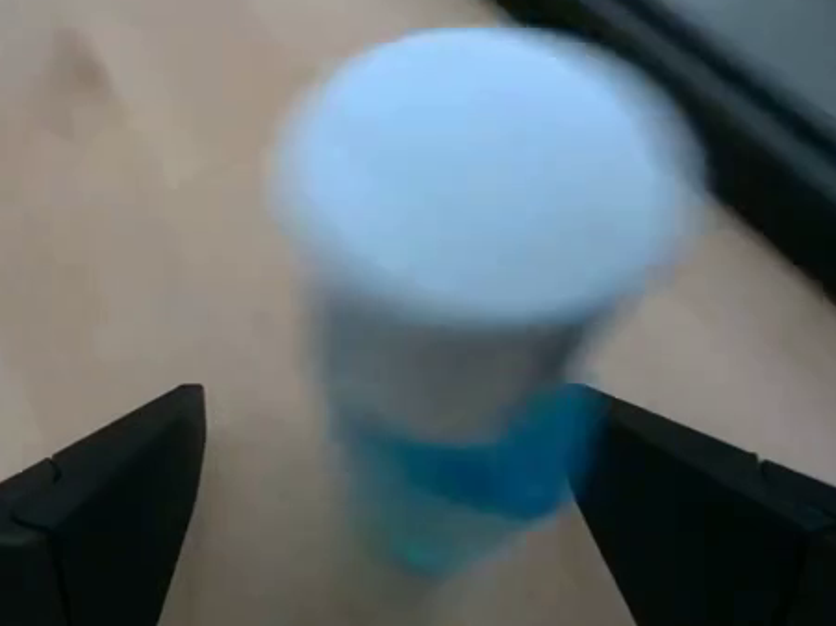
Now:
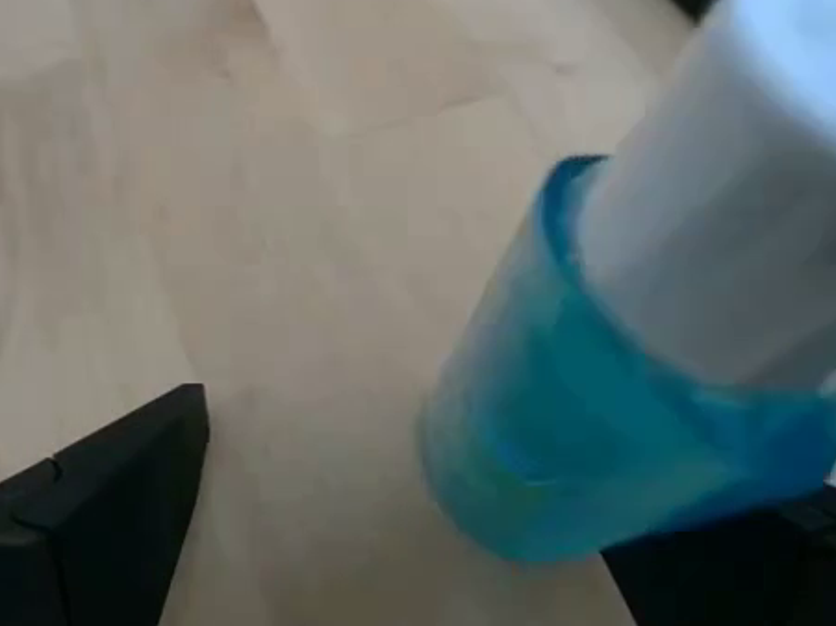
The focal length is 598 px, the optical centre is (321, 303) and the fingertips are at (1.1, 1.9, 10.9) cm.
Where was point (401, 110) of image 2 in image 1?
[238, 148]
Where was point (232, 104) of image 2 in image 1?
[76, 161]
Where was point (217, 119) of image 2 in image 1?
[63, 179]
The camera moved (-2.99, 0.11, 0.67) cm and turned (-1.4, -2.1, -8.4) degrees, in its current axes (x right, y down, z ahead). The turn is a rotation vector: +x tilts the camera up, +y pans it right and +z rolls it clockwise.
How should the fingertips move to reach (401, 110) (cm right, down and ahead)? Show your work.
Same point in image 1: (238, 148)
Lens distortion: small
Without the rotation = (238, 148) rotated by (1.4, 2.1, 8.4) degrees = (284, 124)
Parallax in x = 284 − 401 = -117 px
Pixels from centre = 284 − 321 = -37 px
Depth = (focal length × move right − pixels from centre × move ahead) ÷ parallax = (598 × (-2.99) − (-37) × 0.67) ÷ (-117) = (-1788.02 − (-24.79)) ÷ (-117) = -1763.23 ÷ (-117) = 15.1 cm
Right of the camera = (x − centre x) × depth ÷ focal length = (401 − 321) × 15.1 ÷ 598 = 2.0 cm
Down from the camera = (y − centre y) × depth ÷ focal length = (110 − 303) × 15.1 ÷ 598 = -4.9 cm
Offset = (right, down, depth) − fingertips = (2.0, -4.9, 15.1) − (1.1, 1.9, 10.9) = (0.9, -6.8, 4.2) cm
Would the fingertips close on that exact spot? no
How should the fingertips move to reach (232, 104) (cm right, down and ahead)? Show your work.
Same point in image 1: (76, 161)
Lens distortion: small
Without the rotation = (76, 161) rotated by (1.4, 2.1, 8.4) degrees = (124, 115)
Parallax in x = 124 − 232 = -108 px
Pixels from centre = 124 − 321 = -197 px
Depth = (focal length × move right − pixels from centre × move ahead) ÷ parallax = (598 × (-2.99) − (-197) × 0.67) ÷ (-108) = (-1788.02 − (-131.99)) ÷ (-108) = -1656.03 ÷ (-108) = 15.3 cm
Right of the camera = (x − centre x) × depth ÷ focal length = (232 − 321) × 15.3 ÷ 598 = -2.3 cm
Down from the camera = (y − centre y) × depth ÷ focal length = (104 − 303) × 15.3 ÷ 598 = -5.1 cm
Offset = (right, down, depth) − fingertips = (-2.3, -5.1, 15.3) − (1.1, 1.9, 10.9) = (-3.4, -7.0, 4.4) cm
Would the fingertips close on that exact spot? no
